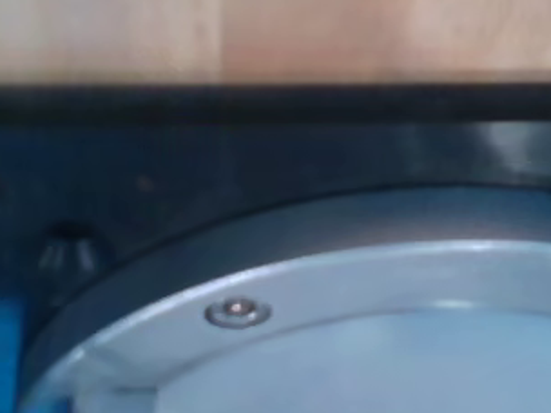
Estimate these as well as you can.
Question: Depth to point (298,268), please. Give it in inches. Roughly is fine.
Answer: 5 inches.

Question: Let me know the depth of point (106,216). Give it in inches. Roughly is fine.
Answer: 5 inches.

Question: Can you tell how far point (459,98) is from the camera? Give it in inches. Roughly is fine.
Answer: 5 inches.

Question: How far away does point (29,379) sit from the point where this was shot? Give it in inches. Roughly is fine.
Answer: 6 inches.

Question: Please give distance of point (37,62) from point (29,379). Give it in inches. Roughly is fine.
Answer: 2 inches.

